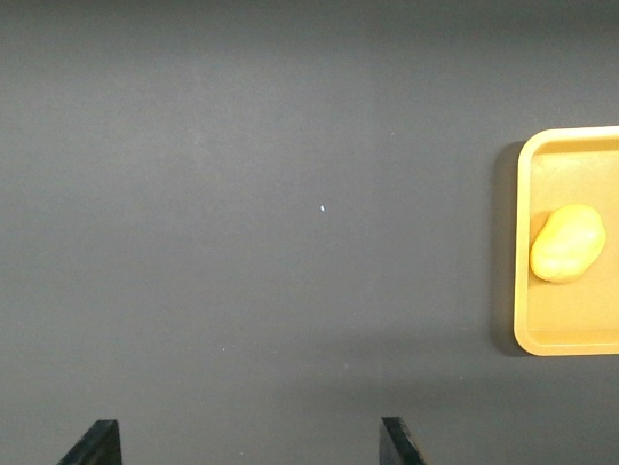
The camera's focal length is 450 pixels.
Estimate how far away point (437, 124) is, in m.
0.527
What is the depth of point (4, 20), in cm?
53.8
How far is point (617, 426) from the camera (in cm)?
56.3
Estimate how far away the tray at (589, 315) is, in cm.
52.4
